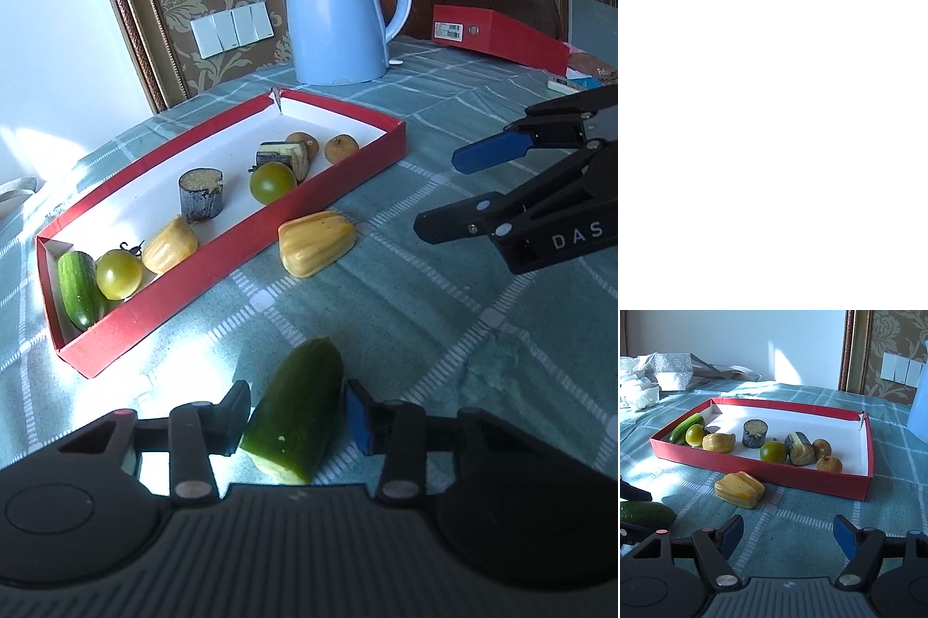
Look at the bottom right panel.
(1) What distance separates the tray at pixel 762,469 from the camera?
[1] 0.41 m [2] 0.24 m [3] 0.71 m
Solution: 2
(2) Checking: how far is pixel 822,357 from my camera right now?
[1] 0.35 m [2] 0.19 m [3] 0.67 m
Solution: 3
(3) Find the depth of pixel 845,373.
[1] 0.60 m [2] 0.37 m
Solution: 1
